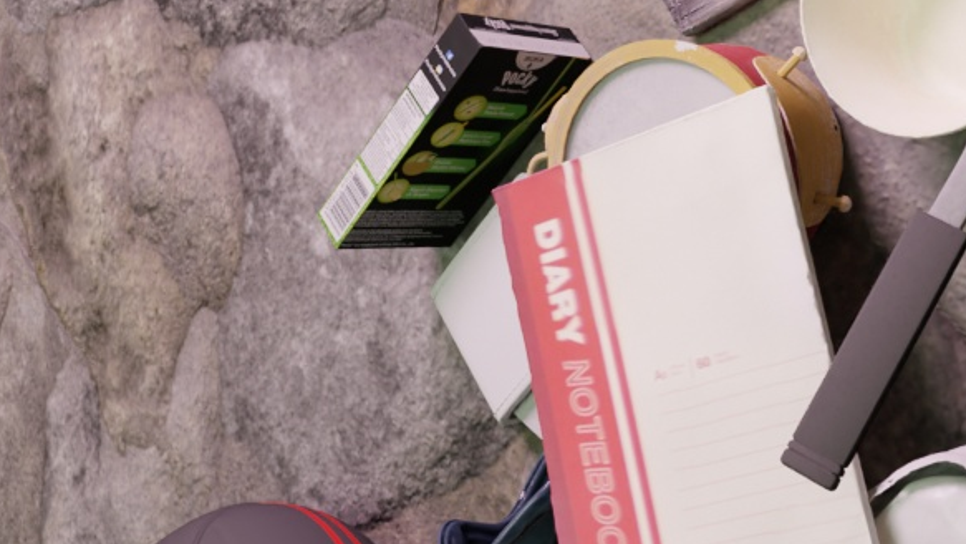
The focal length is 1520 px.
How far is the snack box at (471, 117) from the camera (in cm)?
80.2
